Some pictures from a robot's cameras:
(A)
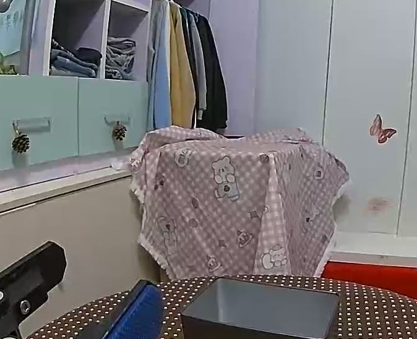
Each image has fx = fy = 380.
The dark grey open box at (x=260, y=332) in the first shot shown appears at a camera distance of 0.32 metres.
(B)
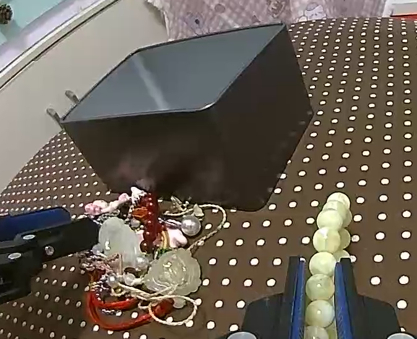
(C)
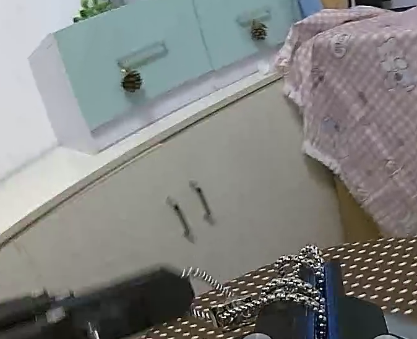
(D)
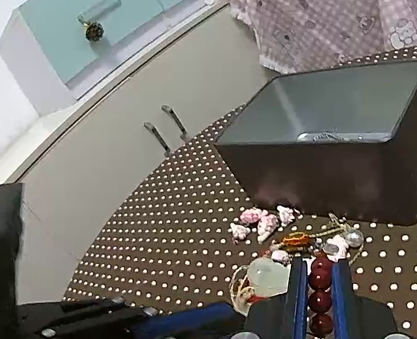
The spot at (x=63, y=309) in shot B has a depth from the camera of 0.22 metres.
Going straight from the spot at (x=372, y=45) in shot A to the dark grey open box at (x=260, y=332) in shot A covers 1.59 metres.
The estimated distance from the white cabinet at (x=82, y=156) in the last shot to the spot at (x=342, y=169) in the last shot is 0.72 metres.
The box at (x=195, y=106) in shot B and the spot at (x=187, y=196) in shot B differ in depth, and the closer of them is the box at (x=195, y=106) in shot B.
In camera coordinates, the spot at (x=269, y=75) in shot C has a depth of 1.00 metres.
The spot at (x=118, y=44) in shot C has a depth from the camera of 0.84 metres.
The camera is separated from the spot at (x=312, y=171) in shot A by 1.40 metres.
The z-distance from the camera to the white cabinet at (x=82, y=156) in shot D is 0.84 metres.
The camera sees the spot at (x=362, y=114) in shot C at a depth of 0.94 metres.
